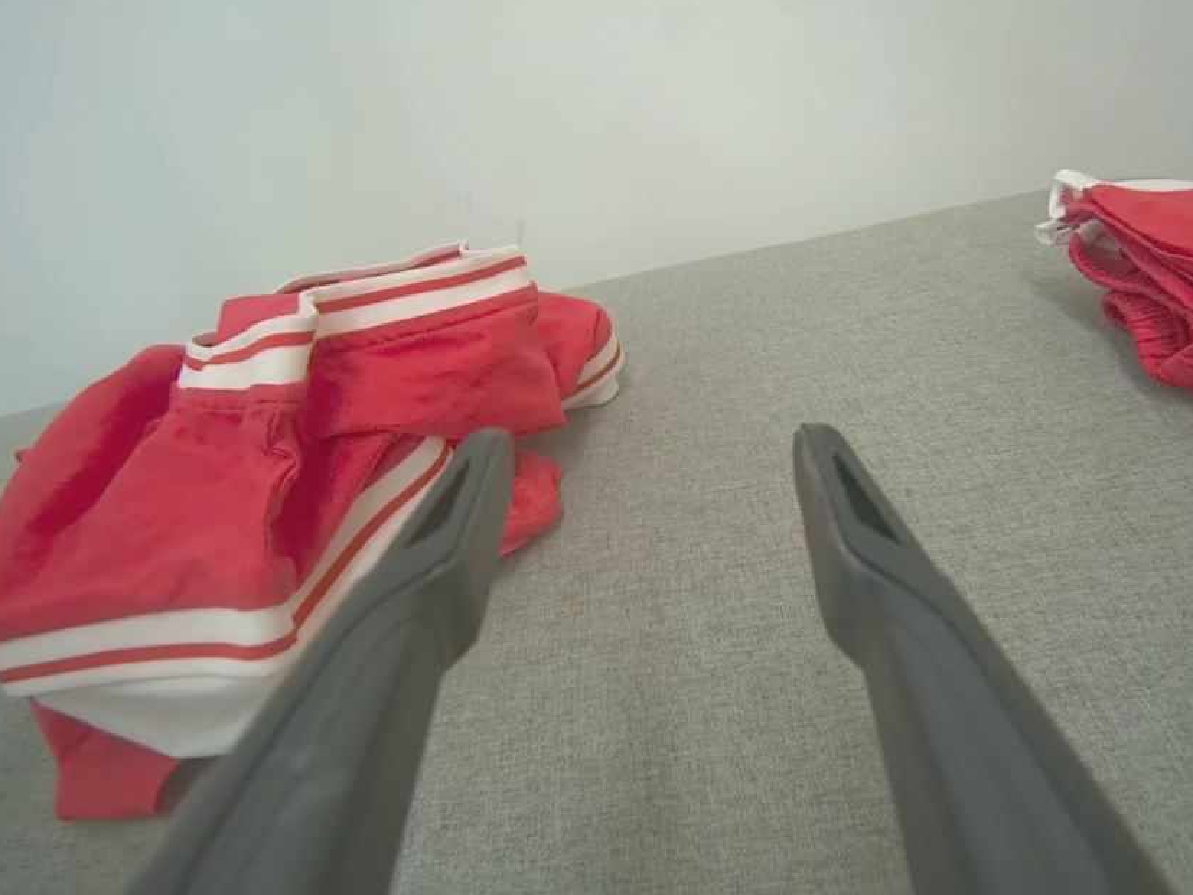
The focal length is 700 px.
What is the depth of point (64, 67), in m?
0.532
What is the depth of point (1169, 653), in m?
0.179
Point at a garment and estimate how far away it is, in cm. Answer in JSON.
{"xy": [211, 495], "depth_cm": 19.2}
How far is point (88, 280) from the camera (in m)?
0.619
